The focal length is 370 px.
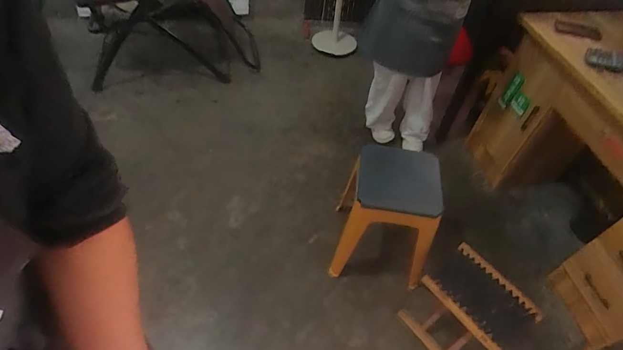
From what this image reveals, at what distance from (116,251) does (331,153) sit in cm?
162.2

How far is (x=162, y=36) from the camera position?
2084 mm

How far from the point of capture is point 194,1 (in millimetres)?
2247

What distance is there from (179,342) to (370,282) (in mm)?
767

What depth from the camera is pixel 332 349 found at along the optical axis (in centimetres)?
140.1

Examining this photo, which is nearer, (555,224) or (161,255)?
(161,255)

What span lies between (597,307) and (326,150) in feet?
4.432

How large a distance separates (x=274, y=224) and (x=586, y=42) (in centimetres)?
147.8

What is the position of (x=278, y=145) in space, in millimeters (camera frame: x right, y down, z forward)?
(-186, -167, 2096)

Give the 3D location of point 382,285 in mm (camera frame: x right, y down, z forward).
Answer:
(293, 455, 1535)

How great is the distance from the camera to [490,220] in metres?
1.889

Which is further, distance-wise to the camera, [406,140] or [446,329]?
[406,140]

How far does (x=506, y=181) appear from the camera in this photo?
1.991m

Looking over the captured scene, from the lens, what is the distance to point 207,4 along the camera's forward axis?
7.483 feet

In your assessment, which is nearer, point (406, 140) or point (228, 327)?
point (228, 327)

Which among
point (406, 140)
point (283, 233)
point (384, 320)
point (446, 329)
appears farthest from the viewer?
point (406, 140)

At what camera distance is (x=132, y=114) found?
212.8cm

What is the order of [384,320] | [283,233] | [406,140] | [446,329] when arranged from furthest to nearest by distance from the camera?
[406,140] > [283,233] > [384,320] > [446,329]

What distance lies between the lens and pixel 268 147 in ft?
6.793

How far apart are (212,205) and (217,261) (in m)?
0.297

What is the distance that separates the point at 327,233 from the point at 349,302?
0.328 metres

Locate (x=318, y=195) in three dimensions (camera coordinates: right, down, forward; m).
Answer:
(0.034, 0.101, 1.857)

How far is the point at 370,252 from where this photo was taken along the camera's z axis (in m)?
1.681
